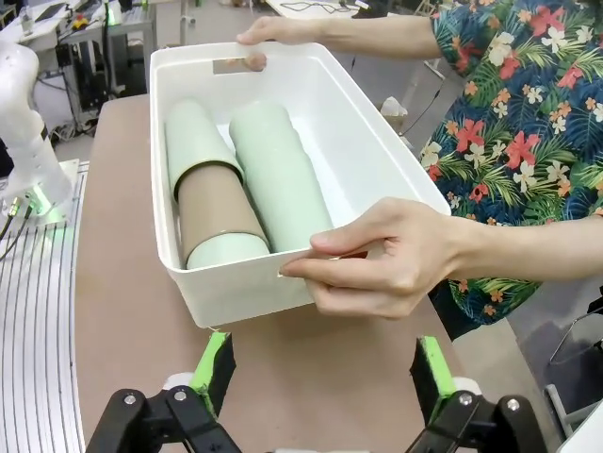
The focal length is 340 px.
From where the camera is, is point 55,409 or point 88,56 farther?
point 88,56

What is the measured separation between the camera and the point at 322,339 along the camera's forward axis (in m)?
0.513

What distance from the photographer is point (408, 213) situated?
22.9 cm

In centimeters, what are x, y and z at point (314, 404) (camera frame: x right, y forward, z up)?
(1.7, 44.9, -23.5)

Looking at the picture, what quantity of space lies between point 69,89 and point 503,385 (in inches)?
125.87

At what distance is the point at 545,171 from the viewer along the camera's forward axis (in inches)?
16.24

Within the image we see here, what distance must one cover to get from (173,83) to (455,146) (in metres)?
0.500

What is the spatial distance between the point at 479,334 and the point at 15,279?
6.373 ft

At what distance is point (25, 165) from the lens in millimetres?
603

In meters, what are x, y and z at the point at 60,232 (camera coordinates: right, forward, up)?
(-0.595, 0.691, 0.019)

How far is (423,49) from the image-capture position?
538mm

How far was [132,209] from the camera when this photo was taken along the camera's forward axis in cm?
60.0

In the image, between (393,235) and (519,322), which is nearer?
(393,235)

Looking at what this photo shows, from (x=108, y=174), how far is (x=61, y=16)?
2044 mm

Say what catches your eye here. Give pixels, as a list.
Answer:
- cups [215, 200]

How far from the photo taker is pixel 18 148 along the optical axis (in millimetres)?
558

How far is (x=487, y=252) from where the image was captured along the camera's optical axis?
0.252 m

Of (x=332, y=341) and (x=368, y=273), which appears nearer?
(x=368, y=273)
